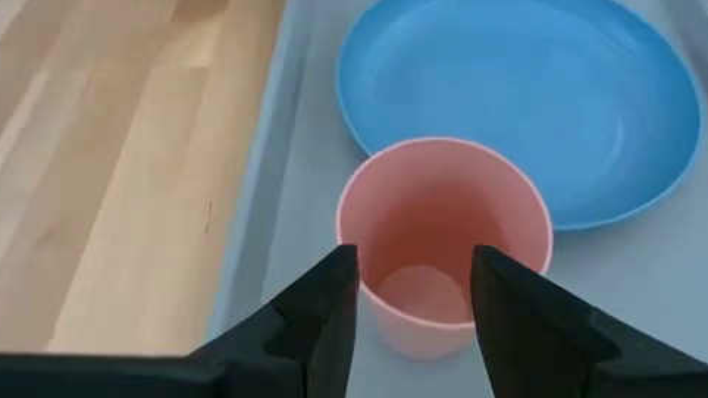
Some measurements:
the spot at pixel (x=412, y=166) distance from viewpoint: 213 mm
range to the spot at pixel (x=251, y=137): 355 mm
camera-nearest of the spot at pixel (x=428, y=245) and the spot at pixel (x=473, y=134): the spot at pixel (x=428, y=245)
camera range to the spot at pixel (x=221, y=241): 310 mm
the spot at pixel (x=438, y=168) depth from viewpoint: 216 mm
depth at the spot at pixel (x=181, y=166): 342 mm
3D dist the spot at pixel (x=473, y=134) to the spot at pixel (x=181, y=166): 213 mm
